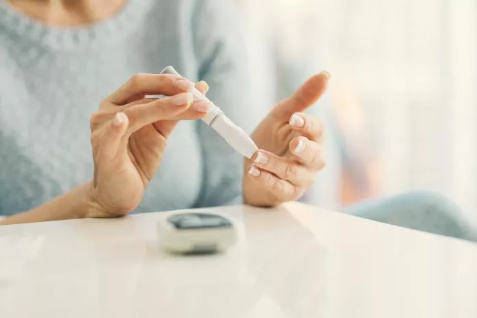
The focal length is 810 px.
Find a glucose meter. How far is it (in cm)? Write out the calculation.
Position in the image: (196, 233)
Edge pixels: (158, 232), (237, 234)
Size in the image = sqrt((237 - 158)**2 + (234 - 232)**2) = 79 px
Real size ~ 5.6 cm
Distance = focal length * real size / size in the image = 810 * 5.6 / 79 = 57.4 cm
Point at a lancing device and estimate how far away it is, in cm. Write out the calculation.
Position in the image: (222, 123)
Edge pixels: (166, 67), (252, 155)
Size in the image = sqrt((252 - 166)**2 + (155 - 67)**2) = 123 px
Real size ~ 10.4 cm
Distance = focal length * real size / size in the image = 810 * 10.4 / 123 = 68.5 cm
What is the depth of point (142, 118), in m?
0.669
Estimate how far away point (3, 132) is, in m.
0.885
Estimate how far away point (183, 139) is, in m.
0.948
